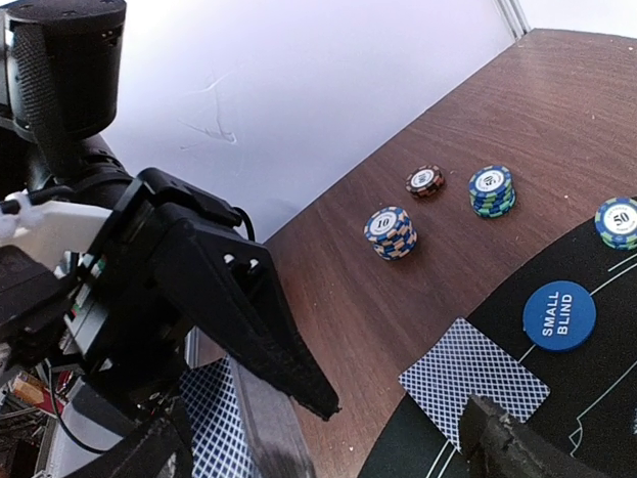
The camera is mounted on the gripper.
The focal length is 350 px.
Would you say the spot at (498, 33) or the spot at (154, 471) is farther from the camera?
the spot at (498, 33)
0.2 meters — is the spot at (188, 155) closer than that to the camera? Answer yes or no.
no
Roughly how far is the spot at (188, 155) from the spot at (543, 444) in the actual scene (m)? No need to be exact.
0.51 meters
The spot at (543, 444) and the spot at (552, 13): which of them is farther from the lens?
the spot at (552, 13)
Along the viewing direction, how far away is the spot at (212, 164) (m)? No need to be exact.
0.49 meters
